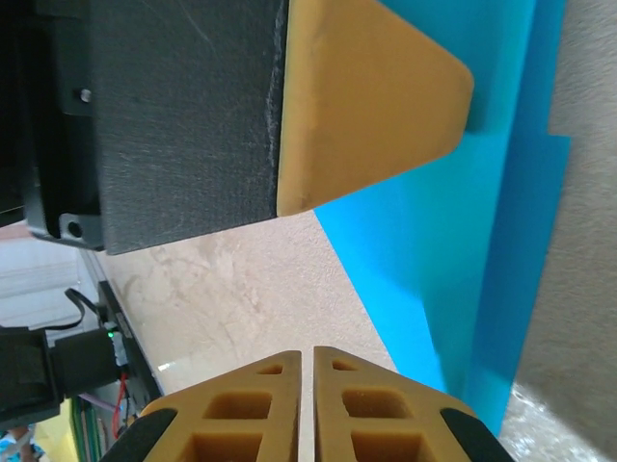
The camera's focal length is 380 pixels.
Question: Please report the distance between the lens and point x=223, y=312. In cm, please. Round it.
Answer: 22

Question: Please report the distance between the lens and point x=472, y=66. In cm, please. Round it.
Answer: 9

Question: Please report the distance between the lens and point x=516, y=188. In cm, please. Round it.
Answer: 8

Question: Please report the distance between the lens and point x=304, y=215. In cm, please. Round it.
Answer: 15

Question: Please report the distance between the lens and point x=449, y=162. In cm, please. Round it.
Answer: 10

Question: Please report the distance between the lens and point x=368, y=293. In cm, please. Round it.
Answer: 13

